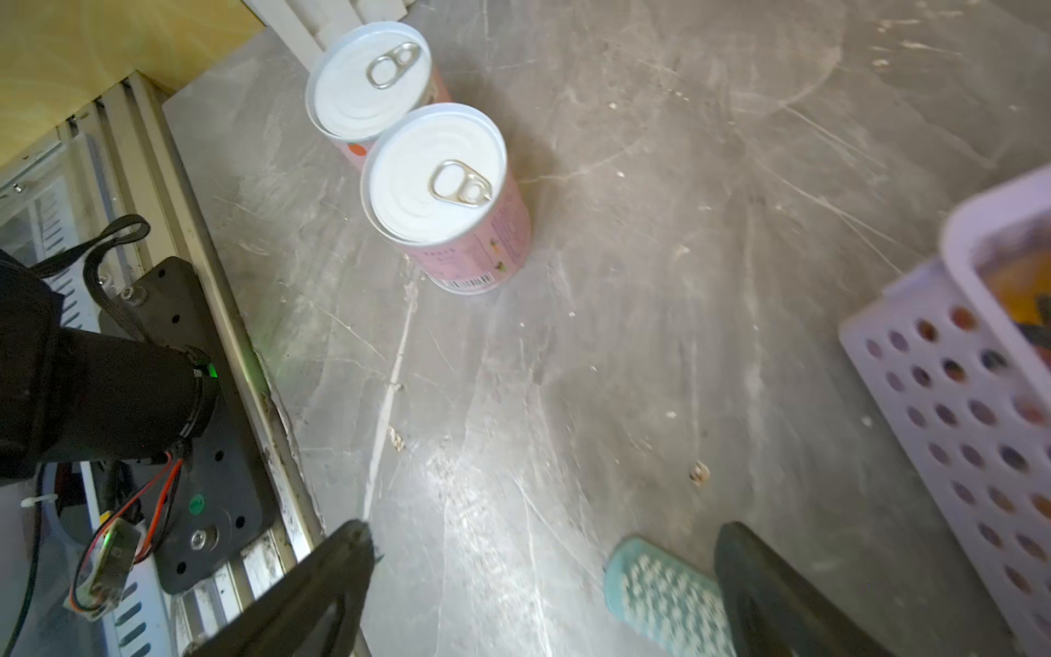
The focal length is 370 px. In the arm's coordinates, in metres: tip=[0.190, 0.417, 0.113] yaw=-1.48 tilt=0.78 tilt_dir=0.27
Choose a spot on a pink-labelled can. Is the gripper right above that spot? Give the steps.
Pink-labelled can: at (443, 203)
Going straight down, the gripper lands at: (570, 496)
Error right in the picture ≈ -0.055 m
Error up in the picture ≈ 0.128 m
Picture right, in the arm's axes = (cos(yaw), sin(yaw)) = (cos(-1.48), sin(-1.48)) = (0.091, -0.996)
Picture up, in the arm's axes = (-sin(yaw), cos(yaw)) = (0.996, 0.091)
Move = error right × picture right + error up × picture up = -0.055 × (0.091, -0.996) + 0.128 × (0.996, 0.091) = (0.122, 0.066) m
Goal = tip + move = (0.190, 0.417) + (0.122, 0.066) = (0.312, 0.483) m
Length of the move = √(0.122² + 0.066²) = 0.139 m
Lined up (within 0.02 m)? 0.139 ≥ 0.02, so no
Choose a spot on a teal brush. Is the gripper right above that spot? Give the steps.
Teal brush: at (662, 596)
Going straight down, the gripper lands at: (570, 496)
Error right in the picture ≈ 0.042 m
Error up in the picture ≈ -0.037 m
Picture right, in the arm's axes = (cos(yaw), sin(yaw)) = (cos(-1.48), sin(-1.48)) = (0.091, -0.996)
Picture up, in the arm's axes = (-sin(yaw), cos(yaw)) = (0.996, 0.091)
Move = error right × picture right + error up × picture up = 0.042 × (0.091, -0.996) + (-0.037) × (0.996, 0.091) = (-0.033, -0.045) m
Goal = tip + move = (0.190, 0.417) + (-0.033, -0.045) = (0.157, 0.372) m
Length of the move = √((-0.033)² + (-0.045)²) = 0.056 m
Lined up (within 0.02 m)? 0.056 ≥ 0.02, so no
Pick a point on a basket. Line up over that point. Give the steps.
Basket: at (950, 368)
Going straight down, the gripper lands at: (570, 496)
Error right in the picture ≈ 0.136 m
Error up in the picture ≈ 0.048 m
Picture right, in the arm's axes = (cos(yaw), sin(yaw)) = (cos(-1.48), sin(-1.48)) = (0.091, -0.996)
Picture up, in the arm's axes = (-sin(yaw), cos(yaw)) = (0.996, 0.091)
Move = error right × picture right + error up × picture up = 0.136 × (0.091, -0.996) + 0.048 × (0.996, 0.091) = (0.060, -0.131) m
Goal = tip + move = (0.190, 0.417) + (0.060, -0.131) = (0.250, 0.286) m
Length of the move = √(0.060² + (-0.131)²) = 0.144 m
Lined up before moving (within 0.02 m)? 0.144 ≥ 0.02, so no
